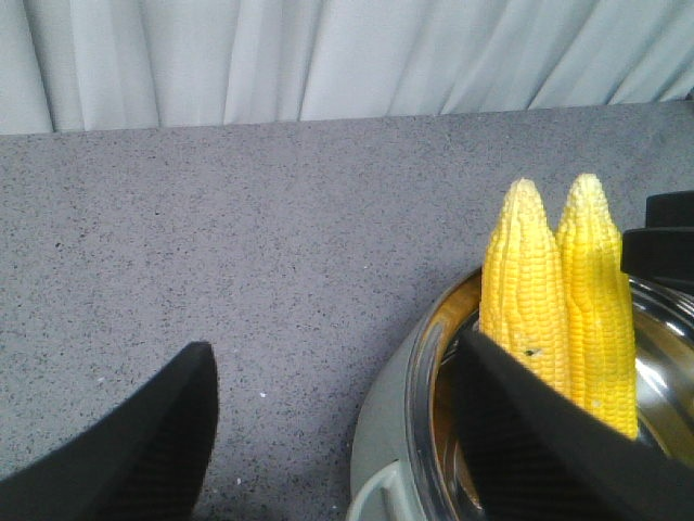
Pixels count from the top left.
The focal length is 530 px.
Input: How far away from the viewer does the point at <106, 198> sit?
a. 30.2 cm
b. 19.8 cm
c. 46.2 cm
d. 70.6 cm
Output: c
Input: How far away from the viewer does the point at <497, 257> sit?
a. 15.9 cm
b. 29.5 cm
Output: b
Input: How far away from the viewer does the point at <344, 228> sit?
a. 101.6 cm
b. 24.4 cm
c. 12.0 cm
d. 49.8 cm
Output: d
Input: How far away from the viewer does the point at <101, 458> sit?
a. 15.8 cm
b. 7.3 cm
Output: b
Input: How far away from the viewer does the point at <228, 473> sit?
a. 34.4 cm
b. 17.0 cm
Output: a
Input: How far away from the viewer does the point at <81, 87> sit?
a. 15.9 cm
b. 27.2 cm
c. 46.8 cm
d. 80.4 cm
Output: c
